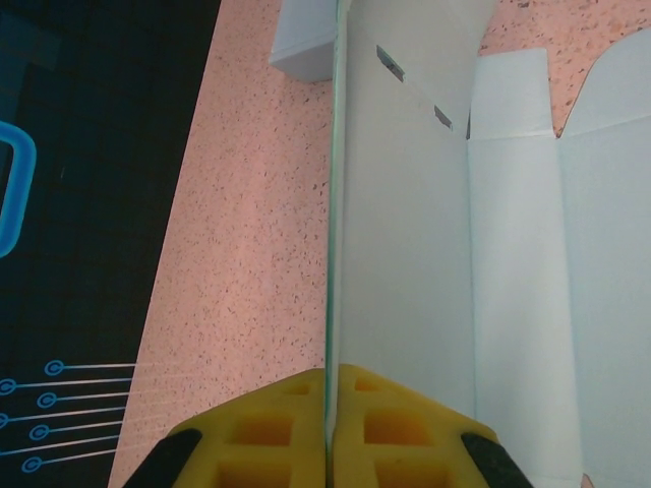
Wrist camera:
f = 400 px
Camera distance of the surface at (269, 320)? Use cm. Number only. 31
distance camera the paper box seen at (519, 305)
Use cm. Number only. 18
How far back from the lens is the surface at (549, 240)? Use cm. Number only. 17
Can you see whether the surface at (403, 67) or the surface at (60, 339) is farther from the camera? surface at (60, 339)
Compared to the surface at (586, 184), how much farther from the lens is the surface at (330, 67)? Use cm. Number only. 11
